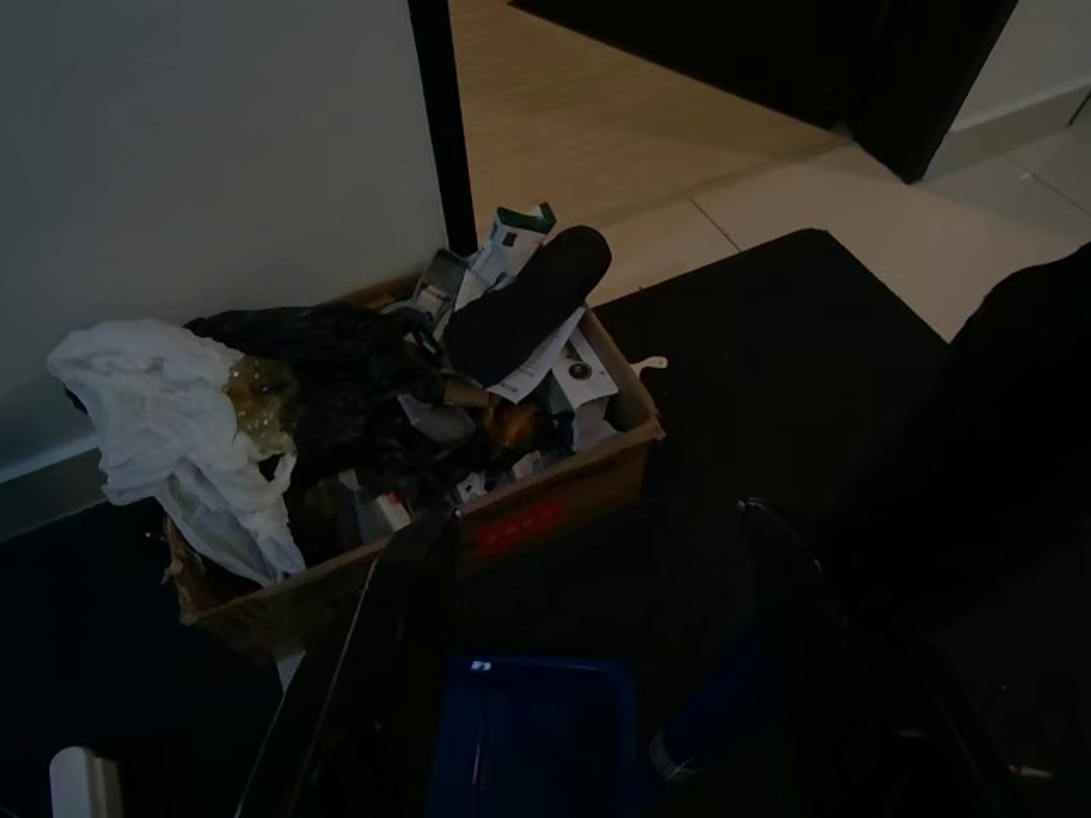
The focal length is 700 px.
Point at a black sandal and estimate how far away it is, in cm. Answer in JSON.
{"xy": [527, 304], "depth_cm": 70.7}
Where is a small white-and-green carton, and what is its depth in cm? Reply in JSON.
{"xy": [510, 232], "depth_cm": 69.6}
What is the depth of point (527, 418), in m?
0.680
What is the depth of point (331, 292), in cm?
72.3
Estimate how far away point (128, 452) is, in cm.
55.2
